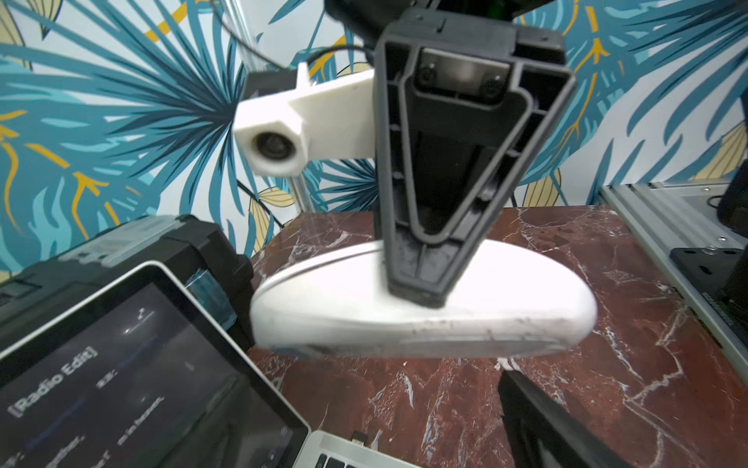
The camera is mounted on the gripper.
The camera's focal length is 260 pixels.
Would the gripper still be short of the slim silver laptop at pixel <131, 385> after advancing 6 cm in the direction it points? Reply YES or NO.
NO
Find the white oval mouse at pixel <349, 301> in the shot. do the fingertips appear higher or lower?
lower
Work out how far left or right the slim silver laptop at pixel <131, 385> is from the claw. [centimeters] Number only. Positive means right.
-15.4
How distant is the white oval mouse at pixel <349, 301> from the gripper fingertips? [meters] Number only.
0.043
